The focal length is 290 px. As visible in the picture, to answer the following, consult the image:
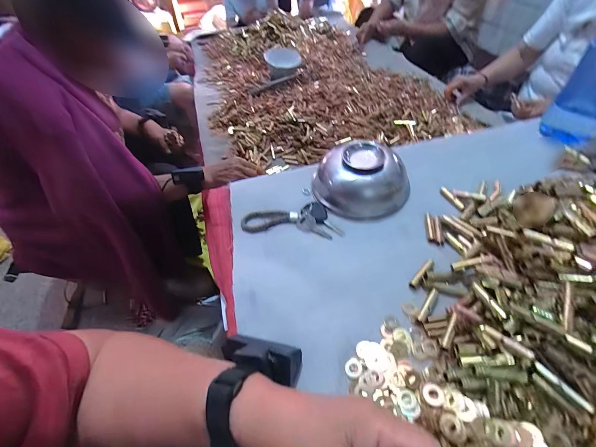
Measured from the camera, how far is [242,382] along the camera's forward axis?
22.8 cm

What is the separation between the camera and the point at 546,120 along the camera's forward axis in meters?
0.505

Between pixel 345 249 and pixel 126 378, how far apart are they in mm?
262

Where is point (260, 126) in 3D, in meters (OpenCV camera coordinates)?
(-0.119, -0.310, 0.938)

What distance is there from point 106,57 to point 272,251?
0.888 m

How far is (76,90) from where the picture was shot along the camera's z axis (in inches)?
24.68

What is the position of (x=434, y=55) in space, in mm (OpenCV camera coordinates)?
(677, -834, 1458)

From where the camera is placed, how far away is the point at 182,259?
948mm

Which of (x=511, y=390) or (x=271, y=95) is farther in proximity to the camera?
(x=271, y=95)

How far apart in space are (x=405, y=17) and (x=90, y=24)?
1.742m

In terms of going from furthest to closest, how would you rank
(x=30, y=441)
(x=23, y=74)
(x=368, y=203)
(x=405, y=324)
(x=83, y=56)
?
(x=83, y=56)
(x=23, y=74)
(x=368, y=203)
(x=405, y=324)
(x=30, y=441)

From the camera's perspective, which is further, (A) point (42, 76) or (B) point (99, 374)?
(A) point (42, 76)

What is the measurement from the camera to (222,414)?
0.210m

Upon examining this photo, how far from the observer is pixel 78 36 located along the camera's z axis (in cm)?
82.0

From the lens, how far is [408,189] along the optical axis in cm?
42.7

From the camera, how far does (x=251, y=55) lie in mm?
1362

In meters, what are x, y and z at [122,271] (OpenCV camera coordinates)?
(-0.478, 0.131, 0.801)

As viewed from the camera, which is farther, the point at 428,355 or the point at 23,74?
the point at 23,74

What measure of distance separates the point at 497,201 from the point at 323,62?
1.136m

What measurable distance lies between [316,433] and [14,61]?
810mm

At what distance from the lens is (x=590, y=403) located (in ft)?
0.765

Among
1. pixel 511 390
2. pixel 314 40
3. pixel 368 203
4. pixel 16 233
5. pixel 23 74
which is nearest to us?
pixel 511 390

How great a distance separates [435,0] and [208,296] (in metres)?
1.809
